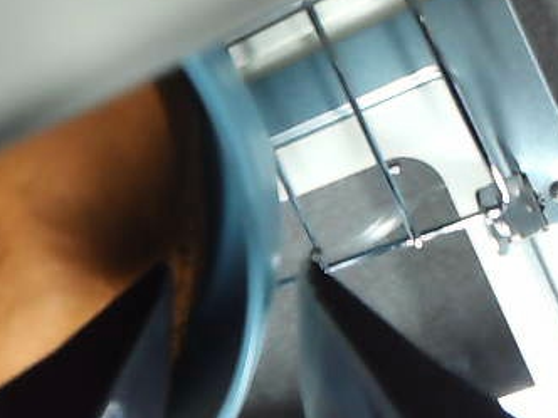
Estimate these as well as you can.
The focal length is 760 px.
- farther from lens, the spot at 342,73 or the spot at 63,175: The spot at 342,73.
- nearer of the potato at 29,245 and the spot at 538,27: The potato at 29,245.
- the spot at 459,74 camera depth: 0.20 m.
- estimated depth of the spot at 153,365: 0.11 m.
- Euclidean the spot at 63,175–the spot at 52,289: 0.02 m.
